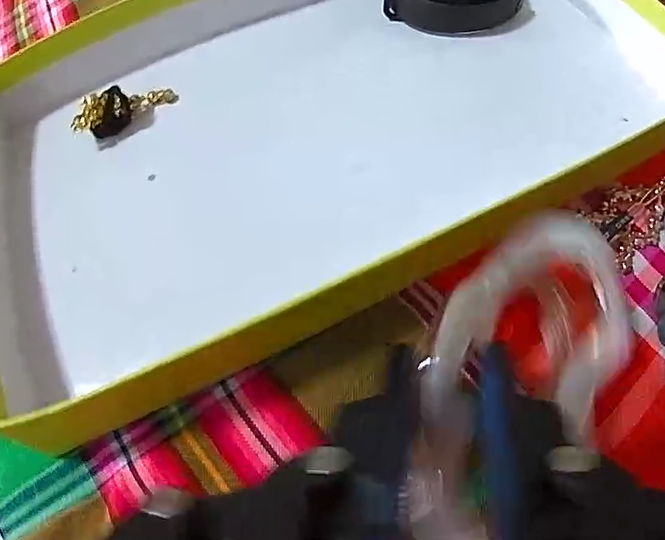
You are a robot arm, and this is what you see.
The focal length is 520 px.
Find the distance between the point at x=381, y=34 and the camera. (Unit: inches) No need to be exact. approx. 8 in
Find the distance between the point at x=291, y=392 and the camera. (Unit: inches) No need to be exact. approx. 6 in
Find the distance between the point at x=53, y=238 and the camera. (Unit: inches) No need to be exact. approx. 7 in
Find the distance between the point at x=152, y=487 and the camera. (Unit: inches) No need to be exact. approx. 5 in
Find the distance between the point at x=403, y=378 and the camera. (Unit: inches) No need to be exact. approx. 4 in
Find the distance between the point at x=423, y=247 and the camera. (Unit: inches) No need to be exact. approx. 5 in
